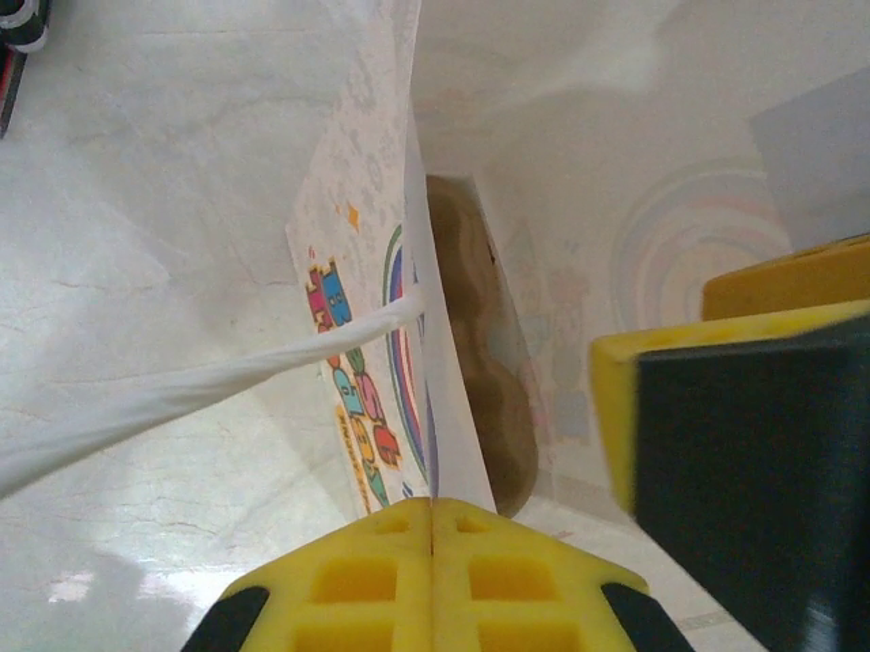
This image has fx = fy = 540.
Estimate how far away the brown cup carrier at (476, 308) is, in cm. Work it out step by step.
Physical span ≈ 21.7 cm
Opposite edges: (445, 180), (523, 503)
Span in pixels = √((523 - 445)² + (503 - 180)²) = 332 px
Distance from the camera = focal length × physical span / span in pixels = 540 × 21.7 / 332 = 35.3 cm
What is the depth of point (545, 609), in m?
0.059
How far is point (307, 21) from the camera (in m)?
0.347
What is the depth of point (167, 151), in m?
0.311
